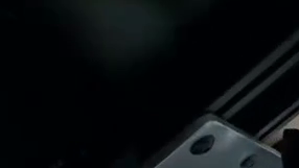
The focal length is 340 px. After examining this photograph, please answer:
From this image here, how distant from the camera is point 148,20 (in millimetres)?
94

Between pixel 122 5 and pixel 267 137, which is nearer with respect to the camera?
pixel 122 5

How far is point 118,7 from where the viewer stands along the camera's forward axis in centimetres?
8.7

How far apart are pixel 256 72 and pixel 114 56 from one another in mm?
44

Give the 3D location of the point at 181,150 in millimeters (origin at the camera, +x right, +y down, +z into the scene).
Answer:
(11, 22, 110)

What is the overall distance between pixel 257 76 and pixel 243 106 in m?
0.017

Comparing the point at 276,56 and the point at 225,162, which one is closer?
the point at 276,56

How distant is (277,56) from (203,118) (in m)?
0.031

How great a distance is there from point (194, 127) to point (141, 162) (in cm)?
2.2

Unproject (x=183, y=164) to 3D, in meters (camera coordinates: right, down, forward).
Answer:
(0.012, 0.028, 0.119)

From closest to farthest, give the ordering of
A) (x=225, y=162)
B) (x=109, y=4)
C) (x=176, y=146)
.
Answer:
(x=109, y=4) < (x=176, y=146) < (x=225, y=162)

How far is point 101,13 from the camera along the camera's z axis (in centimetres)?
8.6

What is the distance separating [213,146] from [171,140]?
0.020m

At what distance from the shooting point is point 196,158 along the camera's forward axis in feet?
0.395

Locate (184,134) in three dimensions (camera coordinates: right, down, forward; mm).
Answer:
(11, 16, 107)

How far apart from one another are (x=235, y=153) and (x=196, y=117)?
0.137ft

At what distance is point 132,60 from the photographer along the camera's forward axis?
0.103 m

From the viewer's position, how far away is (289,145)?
9.5cm

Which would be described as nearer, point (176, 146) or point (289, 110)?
point (176, 146)

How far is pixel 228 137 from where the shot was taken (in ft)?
0.395

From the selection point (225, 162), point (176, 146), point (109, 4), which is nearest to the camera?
point (109, 4)

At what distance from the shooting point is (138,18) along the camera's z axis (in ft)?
0.303

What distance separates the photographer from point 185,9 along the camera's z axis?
0.321 ft
